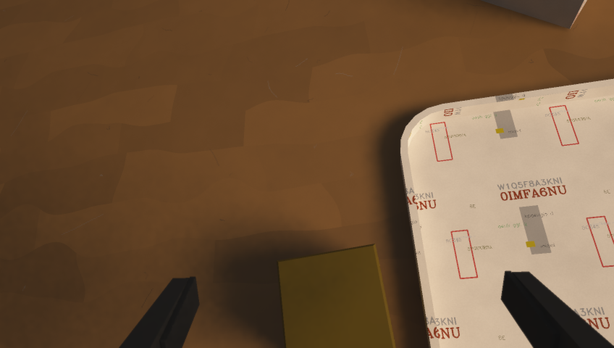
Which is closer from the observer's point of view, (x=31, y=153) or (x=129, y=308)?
(x=129, y=308)

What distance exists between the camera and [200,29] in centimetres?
39.7

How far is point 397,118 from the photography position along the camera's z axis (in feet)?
1.05

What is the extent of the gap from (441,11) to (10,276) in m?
0.40

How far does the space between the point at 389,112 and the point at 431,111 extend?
34 mm

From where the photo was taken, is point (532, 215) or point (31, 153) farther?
point (31, 153)

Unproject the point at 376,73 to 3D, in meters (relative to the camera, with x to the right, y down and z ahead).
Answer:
(0.054, -0.079, 0.339)

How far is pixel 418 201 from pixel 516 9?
17.7 cm

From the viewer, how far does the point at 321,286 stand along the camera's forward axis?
225 mm

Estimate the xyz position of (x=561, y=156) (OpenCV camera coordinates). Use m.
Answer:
(0.166, -0.011, 0.280)

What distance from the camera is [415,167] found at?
297mm

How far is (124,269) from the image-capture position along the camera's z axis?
1.027ft

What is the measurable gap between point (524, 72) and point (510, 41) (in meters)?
0.03

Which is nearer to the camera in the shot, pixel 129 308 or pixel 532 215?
pixel 532 215

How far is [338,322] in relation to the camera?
0.22m

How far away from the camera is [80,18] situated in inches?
17.19

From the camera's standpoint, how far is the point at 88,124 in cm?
37.7

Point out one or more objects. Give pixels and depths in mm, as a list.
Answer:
- block (334, 300): 221 mm
